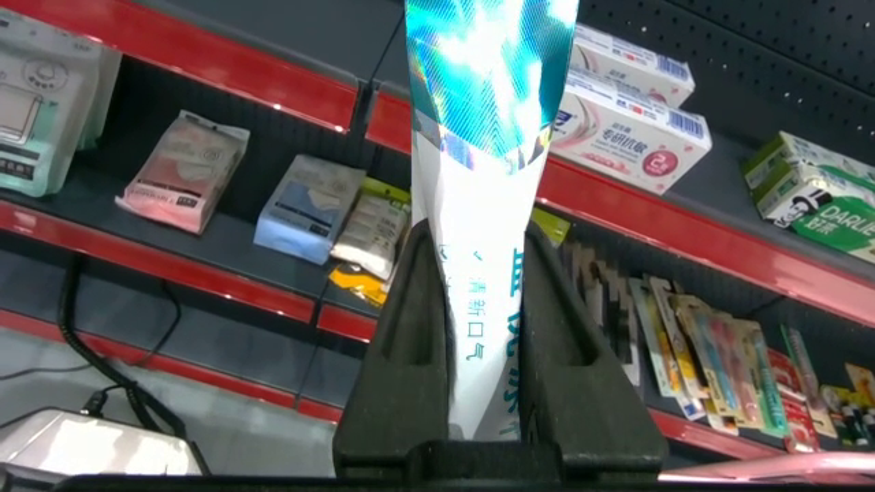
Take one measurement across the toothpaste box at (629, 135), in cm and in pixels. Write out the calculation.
Physical size ≈ 6.9 cm
Endpoints: (613, 177), (644, 97)
Apparent size = sqrt((644 - 613)^2 + (177 - 97)^2) = 86 px
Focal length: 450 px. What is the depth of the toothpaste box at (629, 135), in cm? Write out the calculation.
Distance = focal length * physical size / apparent size = 450 * 6.9 / 86 = 36.1 cm
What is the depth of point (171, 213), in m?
0.70
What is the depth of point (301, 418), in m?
1.11
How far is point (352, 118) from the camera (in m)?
0.39
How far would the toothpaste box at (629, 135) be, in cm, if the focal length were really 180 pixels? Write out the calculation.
Distance = focal length * physical size / apparent size = 180 * 6.9 / 86 = 14.4 cm
